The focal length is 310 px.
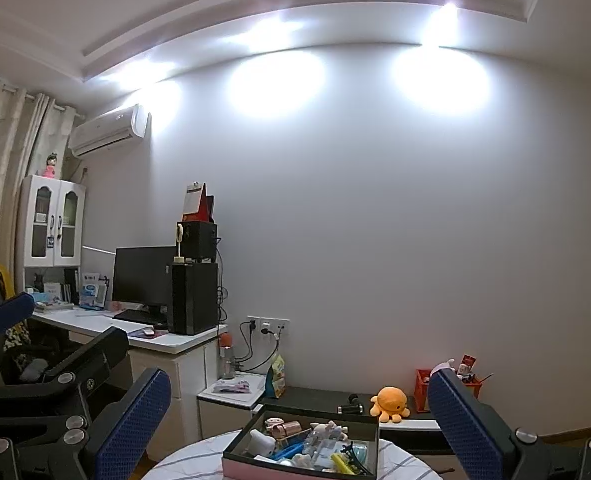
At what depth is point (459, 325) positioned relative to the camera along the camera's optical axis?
4.668 ft

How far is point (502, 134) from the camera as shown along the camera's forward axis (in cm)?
145.0

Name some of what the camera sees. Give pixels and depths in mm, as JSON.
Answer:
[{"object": "white desk", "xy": [171, 342], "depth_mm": 1274}, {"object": "orange plush octopus", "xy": [391, 403], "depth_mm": 1186}, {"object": "low dark bench", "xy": [328, 398], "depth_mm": 1423}]

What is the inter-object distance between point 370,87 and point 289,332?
1514 mm

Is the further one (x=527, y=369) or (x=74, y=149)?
(x=74, y=149)

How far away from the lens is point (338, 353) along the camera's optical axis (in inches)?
61.37

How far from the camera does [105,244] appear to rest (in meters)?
2.05

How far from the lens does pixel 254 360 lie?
5.402 ft

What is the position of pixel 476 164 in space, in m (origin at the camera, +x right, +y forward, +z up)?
(1.004, 1.479, 0.454)

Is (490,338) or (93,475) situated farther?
(490,338)

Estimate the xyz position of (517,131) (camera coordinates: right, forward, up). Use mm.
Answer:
(1325, 1424, 715)

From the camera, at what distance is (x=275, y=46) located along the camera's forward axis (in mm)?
1790

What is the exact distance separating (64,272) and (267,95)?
2.13 meters

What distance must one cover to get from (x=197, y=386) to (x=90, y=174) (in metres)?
2.02

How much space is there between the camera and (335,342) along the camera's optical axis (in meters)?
1.57

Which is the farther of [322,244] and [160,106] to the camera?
[160,106]

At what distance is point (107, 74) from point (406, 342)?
2.79 meters

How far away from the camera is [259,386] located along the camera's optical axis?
1475mm
